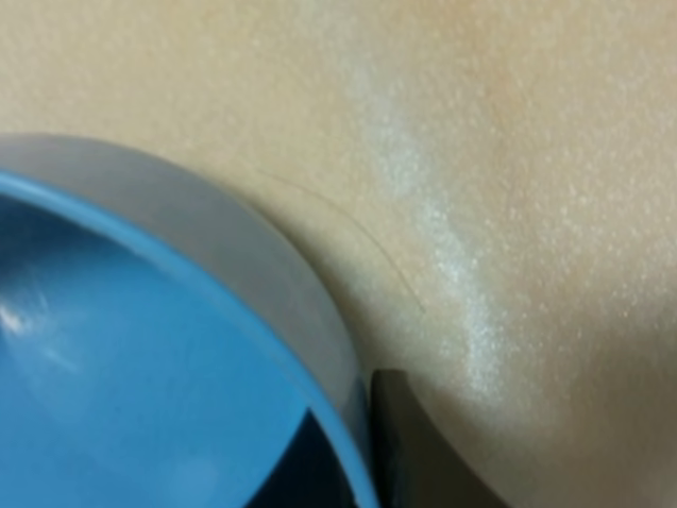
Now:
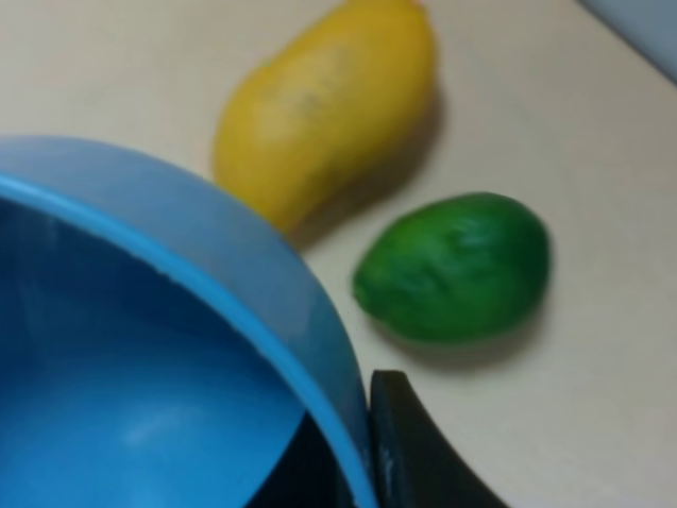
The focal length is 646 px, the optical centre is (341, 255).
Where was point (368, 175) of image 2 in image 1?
out of view
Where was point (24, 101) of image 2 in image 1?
out of view
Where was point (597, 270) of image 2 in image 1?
out of view
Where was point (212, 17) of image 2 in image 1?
out of view
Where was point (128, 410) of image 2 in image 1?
out of view
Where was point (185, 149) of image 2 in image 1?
out of view
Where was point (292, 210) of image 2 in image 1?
out of view
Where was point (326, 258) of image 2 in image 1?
out of view
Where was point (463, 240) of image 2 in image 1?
out of view
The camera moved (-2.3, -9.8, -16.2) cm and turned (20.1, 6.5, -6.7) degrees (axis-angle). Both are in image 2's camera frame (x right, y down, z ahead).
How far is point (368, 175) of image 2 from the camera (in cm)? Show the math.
Match in image 1: out of view, so can't triangulate
Depth by eye ~ 30.5 cm
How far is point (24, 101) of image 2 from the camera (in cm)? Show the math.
Match in image 1: out of view, so can't triangulate
Depth by eye ~ 29.9 cm
